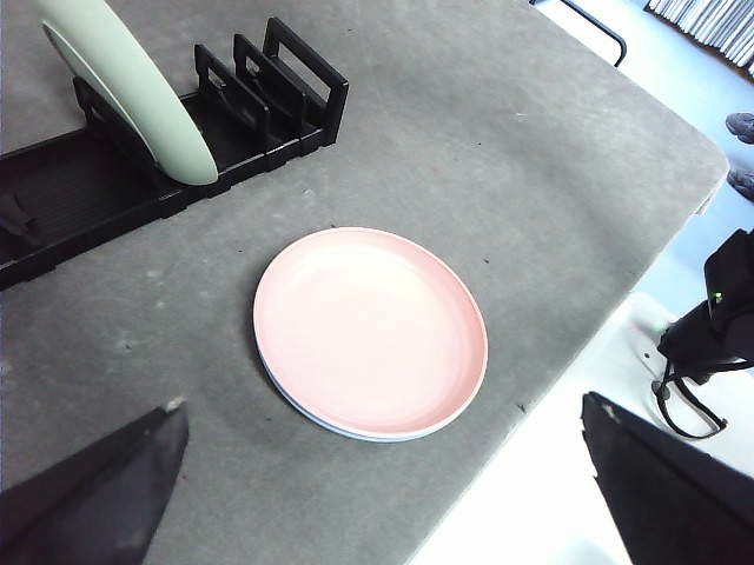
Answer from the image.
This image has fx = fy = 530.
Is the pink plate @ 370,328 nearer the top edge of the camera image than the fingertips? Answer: Yes.
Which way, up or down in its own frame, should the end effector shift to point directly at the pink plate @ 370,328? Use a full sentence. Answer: To aim directly at the pink plate @ 370,328, the end effector must shift, in its own frame, down.
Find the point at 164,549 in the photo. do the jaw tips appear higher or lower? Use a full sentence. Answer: The jaw tips are higher in the photo.
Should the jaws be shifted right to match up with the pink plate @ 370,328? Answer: No.
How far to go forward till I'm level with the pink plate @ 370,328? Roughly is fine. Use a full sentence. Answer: Projected onto the approach axis, the distance from the fingertips to the pink plate @ 370,328 comes to 32 cm.
